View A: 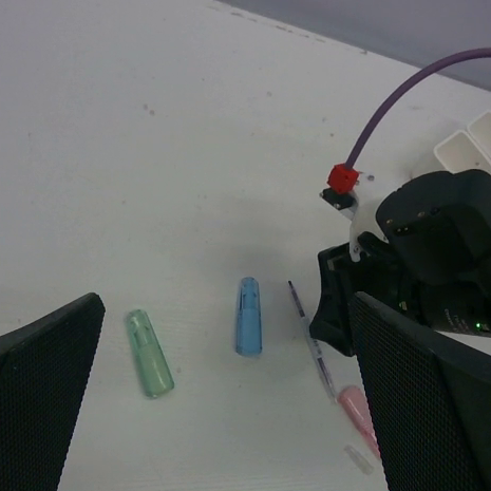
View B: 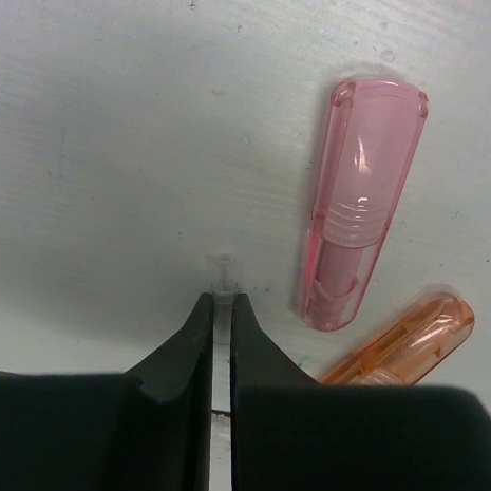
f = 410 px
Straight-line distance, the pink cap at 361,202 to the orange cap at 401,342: 5.9 cm.
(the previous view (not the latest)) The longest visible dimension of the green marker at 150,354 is 8.3 cm.
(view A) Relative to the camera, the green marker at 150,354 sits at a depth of 38.9 cm.
